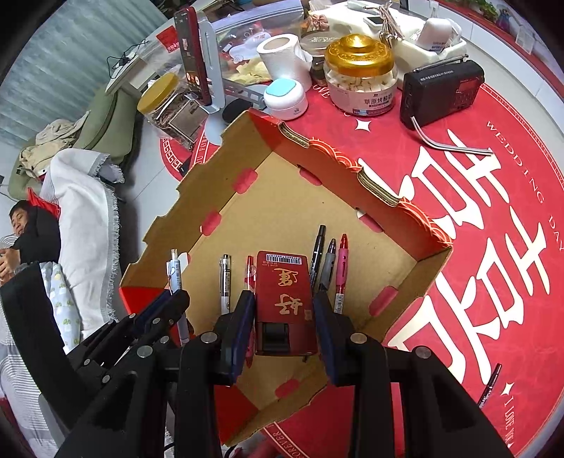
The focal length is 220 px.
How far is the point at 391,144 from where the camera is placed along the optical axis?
9.55 inches

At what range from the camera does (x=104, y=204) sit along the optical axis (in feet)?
2.515

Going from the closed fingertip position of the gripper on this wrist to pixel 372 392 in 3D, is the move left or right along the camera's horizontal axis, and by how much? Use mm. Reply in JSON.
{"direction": "right", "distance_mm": 24}

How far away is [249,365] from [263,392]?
4.3 centimetres

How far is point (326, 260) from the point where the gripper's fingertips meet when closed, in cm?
11.1

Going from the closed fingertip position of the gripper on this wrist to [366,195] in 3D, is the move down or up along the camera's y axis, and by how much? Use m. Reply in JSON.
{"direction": "up", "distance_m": 0.077}

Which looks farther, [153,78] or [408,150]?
[153,78]

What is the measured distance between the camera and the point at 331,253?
0.229 m

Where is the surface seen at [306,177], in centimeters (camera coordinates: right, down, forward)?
(2.8, -8.0, 26.8)

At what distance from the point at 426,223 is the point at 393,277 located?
0.096 metres

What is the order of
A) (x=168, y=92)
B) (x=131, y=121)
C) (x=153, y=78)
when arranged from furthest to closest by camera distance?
(x=131, y=121)
(x=153, y=78)
(x=168, y=92)

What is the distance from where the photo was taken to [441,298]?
0.191m

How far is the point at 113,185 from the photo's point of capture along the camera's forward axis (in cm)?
107.9

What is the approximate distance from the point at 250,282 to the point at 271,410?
15.9 centimetres

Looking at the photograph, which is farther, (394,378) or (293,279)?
(293,279)

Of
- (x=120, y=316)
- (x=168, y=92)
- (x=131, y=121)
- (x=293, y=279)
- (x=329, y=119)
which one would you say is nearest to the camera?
(x=293, y=279)

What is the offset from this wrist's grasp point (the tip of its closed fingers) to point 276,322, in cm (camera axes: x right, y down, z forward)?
(-0.5, 0.5, -2.6)

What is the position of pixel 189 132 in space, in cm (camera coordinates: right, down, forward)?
(-20.7, -23.5, 40.1)

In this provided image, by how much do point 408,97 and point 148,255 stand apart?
15.21 inches

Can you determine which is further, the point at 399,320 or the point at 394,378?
the point at 399,320

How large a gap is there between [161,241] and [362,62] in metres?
0.335

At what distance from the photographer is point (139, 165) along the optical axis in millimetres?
1163

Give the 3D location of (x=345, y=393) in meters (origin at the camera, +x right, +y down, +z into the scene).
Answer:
(0.072, 0.180, 0.203)

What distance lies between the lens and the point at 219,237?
0.294 metres

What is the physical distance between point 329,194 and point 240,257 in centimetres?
13.7

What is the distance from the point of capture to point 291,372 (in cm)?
22.6

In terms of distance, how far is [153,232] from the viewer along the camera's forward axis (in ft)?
0.769
